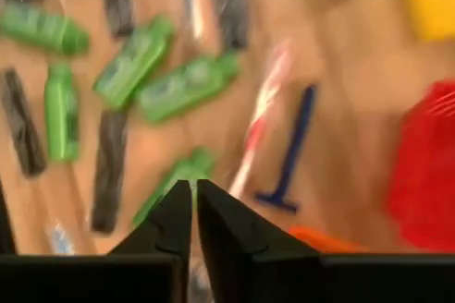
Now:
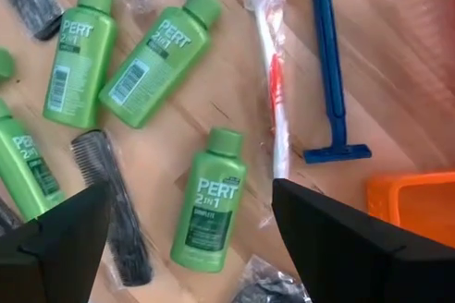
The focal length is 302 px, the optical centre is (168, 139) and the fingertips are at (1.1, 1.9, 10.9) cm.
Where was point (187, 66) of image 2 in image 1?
[198, 98]
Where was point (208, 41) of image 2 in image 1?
[221, 87]
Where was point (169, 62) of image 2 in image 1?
[189, 90]
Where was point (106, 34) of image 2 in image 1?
[156, 55]
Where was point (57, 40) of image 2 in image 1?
[124, 43]
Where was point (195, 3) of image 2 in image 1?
[224, 61]
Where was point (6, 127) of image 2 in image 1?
[64, 86]
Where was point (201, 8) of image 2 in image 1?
[224, 67]
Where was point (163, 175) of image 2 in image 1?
[153, 164]
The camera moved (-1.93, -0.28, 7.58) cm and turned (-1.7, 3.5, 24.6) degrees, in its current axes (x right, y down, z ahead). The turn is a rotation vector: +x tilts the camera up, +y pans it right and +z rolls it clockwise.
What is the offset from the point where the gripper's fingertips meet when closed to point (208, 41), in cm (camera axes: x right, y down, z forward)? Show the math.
Match in image 1: (221, 87)
Lens distortion: small
Corrected for the turn = (221, 87) rotated by (1.7, -3.5, -24.6) degrees = (175, 65)
Disparity in x = 175 - 208 = -33 px
Pixels from centre = 175 - 168 = 7 px
Depth = (focal length * move right - pixels from centre * move ahead) / disparity = (302 * (-1.93) - 7 * 7.58) / (-33) = (-582.86 - 53.06) / (-33) = -635.92 / (-33) = 19.3 cm
Right of the camera = (x - centre x) * depth / focal length = (208 - 168) * 19.3 / 302 = 2.6 cm
Down from the camera = (y - centre y) * depth / focal length = (41 - 139) * 19.3 / 302 = -6.3 cm
Offset = (right, down, depth) - fingertips = (2.6, -6.3, 19.3) - (1.1, 1.9, 10.9) = (1.5, -8.2, 8.4) cm
Would closing now pinch that exact spot? no
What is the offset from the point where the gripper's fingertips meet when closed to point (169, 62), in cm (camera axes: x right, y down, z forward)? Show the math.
Match in image 1: (189, 90)
Lens distortion: small
Corrected for the turn = (189, 90) rotated by (1.7, -3.5, -24.6) degrees = (147, 81)
Disparity in x = 147 - 169 = -22 px
Pixels from centre = 147 - 168 = -21 px
Depth = (focal length * move right - pixels from centre * move ahead) / disparity = (302 * (-1.93) - (-21) * 7.58) / (-22) = (-582.86 - (-159.18)) / (-22) = -423.68 / (-22) = 19.3 cm
Right of the camera = (x - centre x) * depth / focal length = (169 - 168) * 19.3 / 302 = 0.1 cm
Down from the camera = (y - centre y) * depth / focal length = (62 - 139) * 19.3 / 302 = -4.9 cm
Offset = (right, down, depth) - fingertips = (0.1, -4.9, 19.3) - (1.1, 1.9, 10.9) = (-1.0, -6.8, 8.4) cm
Would closing now pinch that exact spot? no
